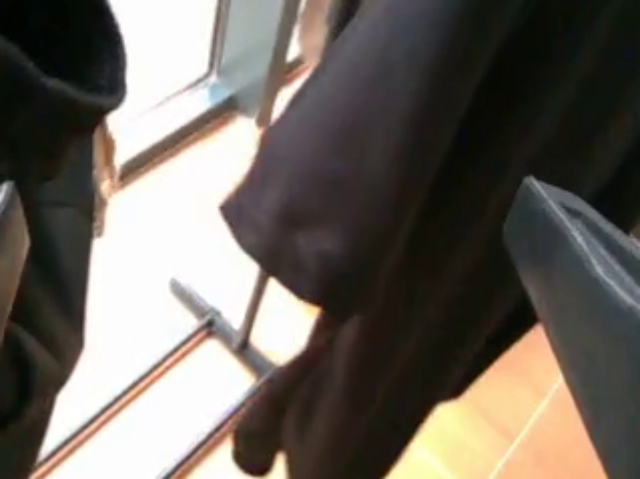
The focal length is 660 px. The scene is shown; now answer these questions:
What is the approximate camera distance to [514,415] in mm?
1355

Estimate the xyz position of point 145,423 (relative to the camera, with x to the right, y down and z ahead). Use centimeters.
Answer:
(-32.0, 33.8, 116.8)

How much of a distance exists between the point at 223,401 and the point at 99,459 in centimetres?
25.2

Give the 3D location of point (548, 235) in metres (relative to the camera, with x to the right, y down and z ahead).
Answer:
(0.049, -0.001, 0.152)

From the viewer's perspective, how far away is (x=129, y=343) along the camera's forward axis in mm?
1237

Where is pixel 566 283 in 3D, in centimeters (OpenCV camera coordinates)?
(5.1, 0.9, 14.5)

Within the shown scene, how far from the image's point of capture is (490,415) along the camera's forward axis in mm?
1342

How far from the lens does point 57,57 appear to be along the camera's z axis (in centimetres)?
32.9

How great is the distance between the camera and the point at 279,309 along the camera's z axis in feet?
4.548

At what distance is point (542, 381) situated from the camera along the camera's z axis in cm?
140.8

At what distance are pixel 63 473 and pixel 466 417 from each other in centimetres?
76.4

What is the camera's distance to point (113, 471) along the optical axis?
1106 mm

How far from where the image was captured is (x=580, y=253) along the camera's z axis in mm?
141

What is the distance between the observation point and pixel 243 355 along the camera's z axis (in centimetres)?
129.2
